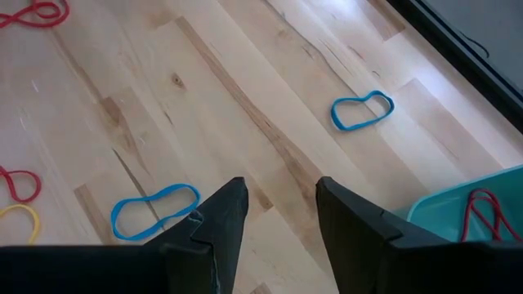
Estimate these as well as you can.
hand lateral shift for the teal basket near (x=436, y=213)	15.5 cm right.
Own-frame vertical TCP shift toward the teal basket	Down.
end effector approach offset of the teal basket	11.3 cm.
